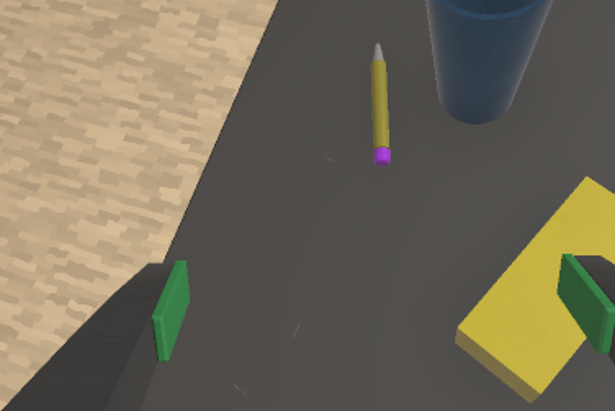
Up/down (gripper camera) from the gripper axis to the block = down
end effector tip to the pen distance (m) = 0.31
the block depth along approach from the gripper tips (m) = 0.19
